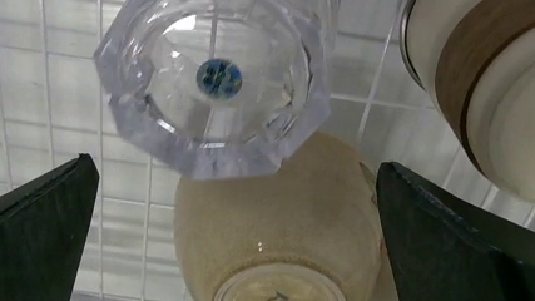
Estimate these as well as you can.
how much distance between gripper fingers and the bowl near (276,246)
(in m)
About 0.070 meters.
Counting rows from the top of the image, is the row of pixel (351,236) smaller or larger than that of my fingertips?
Larger.
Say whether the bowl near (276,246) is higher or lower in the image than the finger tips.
Lower.
